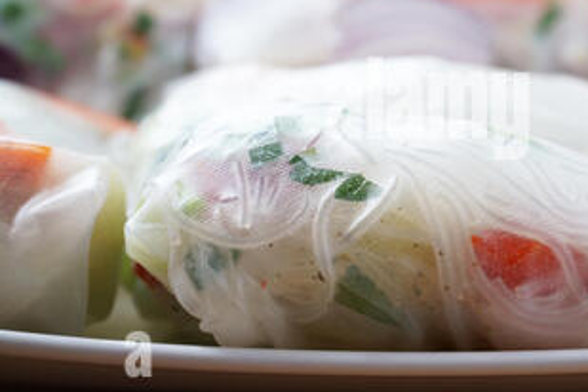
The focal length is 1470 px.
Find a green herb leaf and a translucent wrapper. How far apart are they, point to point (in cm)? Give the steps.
Green herb leaf: pixel (364, 297), depth ≈ 24.7 cm
Translucent wrapper: pixel (400, 238), depth ≈ 24.6 cm
Gap across the image ≈ 1.2 cm
Depth gap = 24.7 − 24.6 = 0.1 cm
Straight-line distance = √(gap across the image² + depth gap²) = √(1.2² + 0.1²) = 1.2 cm
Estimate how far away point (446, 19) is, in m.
0.41
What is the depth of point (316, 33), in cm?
40.3
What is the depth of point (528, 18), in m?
0.41
